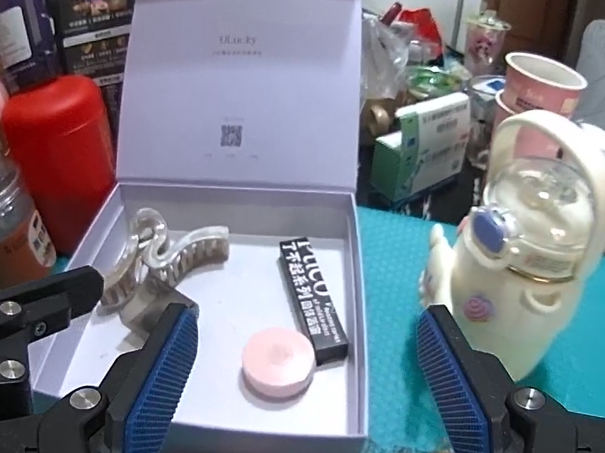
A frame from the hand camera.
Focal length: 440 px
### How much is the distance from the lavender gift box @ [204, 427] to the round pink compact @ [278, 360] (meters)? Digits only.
0.081

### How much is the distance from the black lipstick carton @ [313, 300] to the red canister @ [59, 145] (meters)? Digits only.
0.243

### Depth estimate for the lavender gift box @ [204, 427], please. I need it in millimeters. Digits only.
205

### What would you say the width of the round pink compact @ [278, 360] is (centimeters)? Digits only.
5.0

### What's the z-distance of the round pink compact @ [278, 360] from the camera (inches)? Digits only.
10.9

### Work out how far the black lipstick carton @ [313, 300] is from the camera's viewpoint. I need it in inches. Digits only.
12.7

